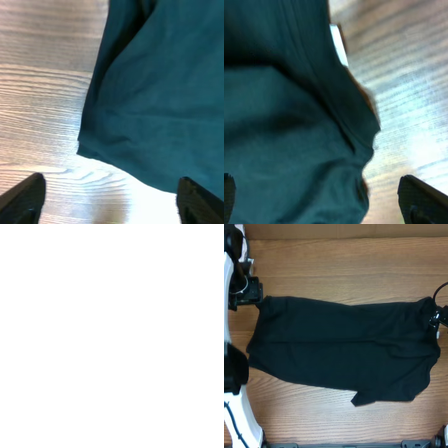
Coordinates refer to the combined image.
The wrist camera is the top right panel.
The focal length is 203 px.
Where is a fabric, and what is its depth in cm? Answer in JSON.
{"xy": [243, 124], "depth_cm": 17.7}
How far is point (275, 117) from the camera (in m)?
0.169
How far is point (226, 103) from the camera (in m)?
0.165
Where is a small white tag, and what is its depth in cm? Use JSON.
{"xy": [338, 43], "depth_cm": 12.8}
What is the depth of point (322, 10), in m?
0.118
